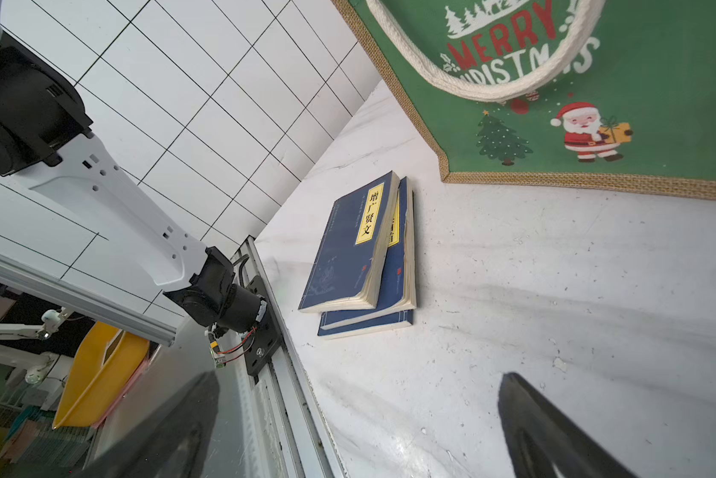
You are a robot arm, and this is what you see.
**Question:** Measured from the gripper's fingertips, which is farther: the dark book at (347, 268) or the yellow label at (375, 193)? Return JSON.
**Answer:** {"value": "yellow label"}

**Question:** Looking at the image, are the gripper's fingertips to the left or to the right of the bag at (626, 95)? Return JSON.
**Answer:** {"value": "left"}

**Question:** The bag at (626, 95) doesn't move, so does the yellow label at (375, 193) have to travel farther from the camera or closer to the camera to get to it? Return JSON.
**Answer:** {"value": "closer"}

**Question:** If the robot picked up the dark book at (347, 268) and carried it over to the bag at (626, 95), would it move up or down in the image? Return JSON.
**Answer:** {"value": "up"}

